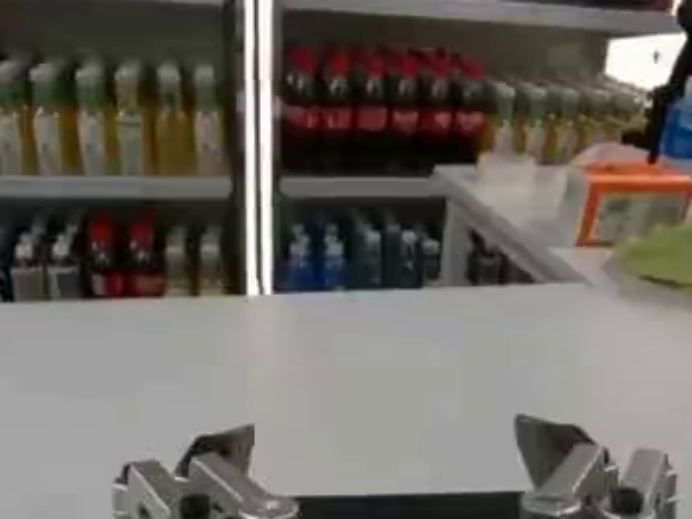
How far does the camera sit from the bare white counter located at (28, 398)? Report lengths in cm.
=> about 44.5 centimetres
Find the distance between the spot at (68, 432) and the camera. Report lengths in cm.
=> about 41.3 centimetres
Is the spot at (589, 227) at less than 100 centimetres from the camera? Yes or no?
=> yes
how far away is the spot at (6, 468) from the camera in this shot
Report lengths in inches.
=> about 14.9 inches
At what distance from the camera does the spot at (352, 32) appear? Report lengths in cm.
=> about 158.2 centimetres
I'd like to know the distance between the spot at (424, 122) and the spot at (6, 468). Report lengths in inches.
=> about 44.6 inches
